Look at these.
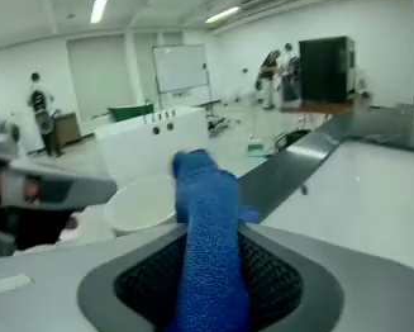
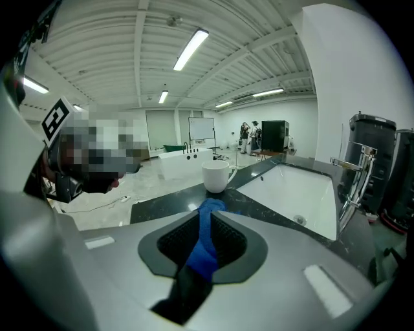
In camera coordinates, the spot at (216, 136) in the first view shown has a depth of 10.8 ft.
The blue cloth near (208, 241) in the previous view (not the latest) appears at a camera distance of 0.3 ft.
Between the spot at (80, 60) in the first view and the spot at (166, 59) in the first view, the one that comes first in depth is the spot at (166, 59) in the first view.
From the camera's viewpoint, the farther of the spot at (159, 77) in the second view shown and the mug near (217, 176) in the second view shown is the spot at (159, 77) in the second view shown.
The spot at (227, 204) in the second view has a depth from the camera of 0.8 ft.
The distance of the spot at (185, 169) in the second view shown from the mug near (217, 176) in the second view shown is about 8.0 ft.
